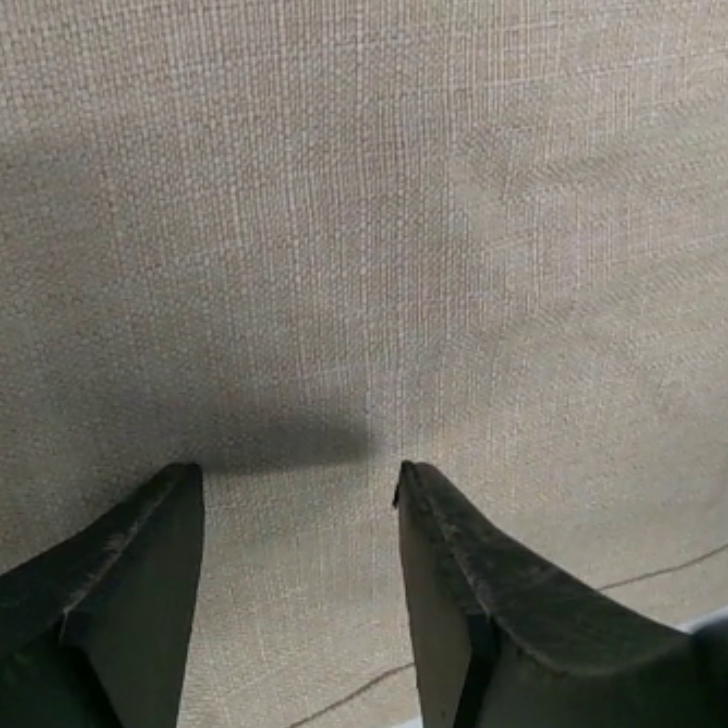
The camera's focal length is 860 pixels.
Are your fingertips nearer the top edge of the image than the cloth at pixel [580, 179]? no
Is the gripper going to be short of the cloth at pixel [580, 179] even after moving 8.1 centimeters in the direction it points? no
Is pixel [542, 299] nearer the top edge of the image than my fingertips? yes
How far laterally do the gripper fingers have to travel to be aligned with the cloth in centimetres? right by 5 centimeters
